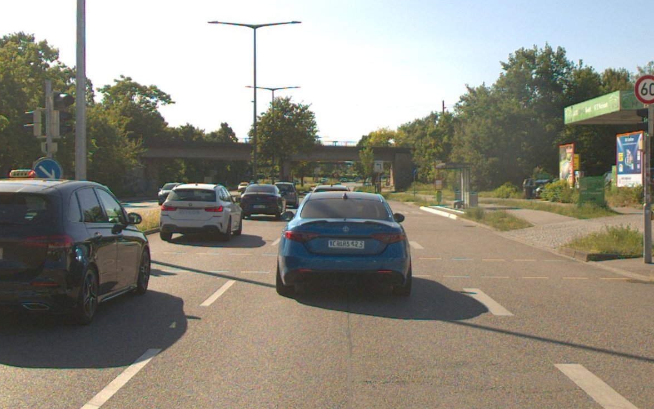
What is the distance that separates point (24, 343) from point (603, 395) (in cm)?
545

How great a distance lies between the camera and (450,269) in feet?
55.9

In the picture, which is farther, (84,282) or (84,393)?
(84,282)

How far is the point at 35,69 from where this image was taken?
78.3 meters

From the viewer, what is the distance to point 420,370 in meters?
7.53

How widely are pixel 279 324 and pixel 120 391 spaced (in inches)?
133

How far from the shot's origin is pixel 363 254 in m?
11.4

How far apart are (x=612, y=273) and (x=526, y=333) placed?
25.7ft

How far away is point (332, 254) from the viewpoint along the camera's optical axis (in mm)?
11417

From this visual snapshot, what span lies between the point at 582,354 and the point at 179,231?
50.6 feet

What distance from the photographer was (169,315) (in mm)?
10742

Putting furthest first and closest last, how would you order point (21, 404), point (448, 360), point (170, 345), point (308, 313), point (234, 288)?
point (234, 288) > point (308, 313) > point (170, 345) > point (448, 360) > point (21, 404)

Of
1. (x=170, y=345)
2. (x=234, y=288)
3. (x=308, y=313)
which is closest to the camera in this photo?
(x=170, y=345)

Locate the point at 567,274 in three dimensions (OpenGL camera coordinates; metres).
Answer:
(4.43, -1.22, -16.37)

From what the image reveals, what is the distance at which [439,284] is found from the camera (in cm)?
1433

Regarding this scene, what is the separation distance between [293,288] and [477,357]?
383 centimetres

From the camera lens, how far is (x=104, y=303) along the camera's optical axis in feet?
33.8

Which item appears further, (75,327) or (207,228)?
(207,228)

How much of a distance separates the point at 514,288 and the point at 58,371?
8224 mm

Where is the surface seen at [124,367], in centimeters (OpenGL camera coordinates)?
(-170, -131, -768)

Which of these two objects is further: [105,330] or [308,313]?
[308,313]

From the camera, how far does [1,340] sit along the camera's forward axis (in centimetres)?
889

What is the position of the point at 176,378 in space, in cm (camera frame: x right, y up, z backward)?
(-119, -132, -721)
